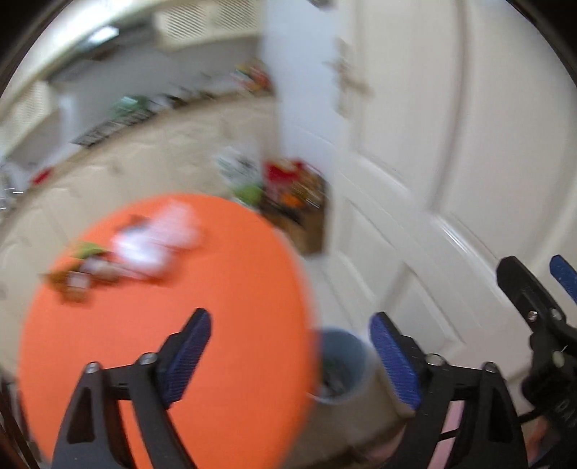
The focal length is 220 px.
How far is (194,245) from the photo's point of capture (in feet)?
1.034

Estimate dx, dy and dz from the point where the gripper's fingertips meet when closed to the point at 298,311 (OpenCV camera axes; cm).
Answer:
(1.1, 2.2, 9.7)

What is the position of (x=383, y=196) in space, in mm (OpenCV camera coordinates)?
(253, -154, 558)

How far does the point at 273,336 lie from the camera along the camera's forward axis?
21.0cm

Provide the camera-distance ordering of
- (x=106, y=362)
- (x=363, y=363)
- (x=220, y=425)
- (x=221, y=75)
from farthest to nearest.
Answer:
(x=221, y=75) > (x=363, y=363) > (x=106, y=362) > (x=220, y=425)

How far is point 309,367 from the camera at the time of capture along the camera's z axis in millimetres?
184

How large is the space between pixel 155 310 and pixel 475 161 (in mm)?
526

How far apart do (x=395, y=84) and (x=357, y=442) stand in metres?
1.079

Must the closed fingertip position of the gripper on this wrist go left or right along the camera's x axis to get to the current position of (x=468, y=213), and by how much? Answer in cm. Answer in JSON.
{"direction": "right", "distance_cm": 33.0}

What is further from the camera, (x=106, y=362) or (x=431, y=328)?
(x=431, y=328)

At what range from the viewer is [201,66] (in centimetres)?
128.9

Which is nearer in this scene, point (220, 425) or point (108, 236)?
point (220, 425)

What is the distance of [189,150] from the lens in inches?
52.14

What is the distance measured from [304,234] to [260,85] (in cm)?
106.4

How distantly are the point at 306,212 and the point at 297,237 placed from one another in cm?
20.5

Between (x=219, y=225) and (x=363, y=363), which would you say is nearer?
(x=219, y=225)

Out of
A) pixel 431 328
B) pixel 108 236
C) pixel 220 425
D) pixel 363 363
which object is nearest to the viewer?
pixel 220 425

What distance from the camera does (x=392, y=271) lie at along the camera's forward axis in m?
0.608

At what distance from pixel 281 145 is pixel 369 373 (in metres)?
1.504

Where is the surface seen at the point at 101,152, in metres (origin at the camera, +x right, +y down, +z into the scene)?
(-1.218, -0.676, 1.039)

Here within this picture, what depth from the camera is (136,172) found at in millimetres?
1252

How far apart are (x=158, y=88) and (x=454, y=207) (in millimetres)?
2057

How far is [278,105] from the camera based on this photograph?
132.8cm

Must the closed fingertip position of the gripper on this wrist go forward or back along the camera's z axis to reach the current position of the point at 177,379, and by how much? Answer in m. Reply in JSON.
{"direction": "back", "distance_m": 0.062}

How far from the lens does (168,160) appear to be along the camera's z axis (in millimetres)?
1307

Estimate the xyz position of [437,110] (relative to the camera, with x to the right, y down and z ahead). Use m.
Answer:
(0.277, -0.266, 0.297)

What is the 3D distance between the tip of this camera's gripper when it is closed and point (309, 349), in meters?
0.085
